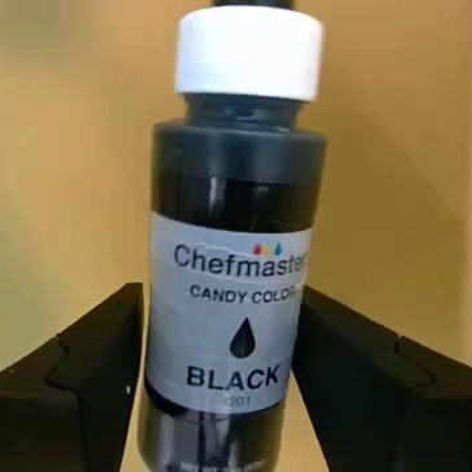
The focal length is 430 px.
The gap from the gripper tips to the black Chefmaster candy-colour bottle seen at (231,262) is around 4 cm.
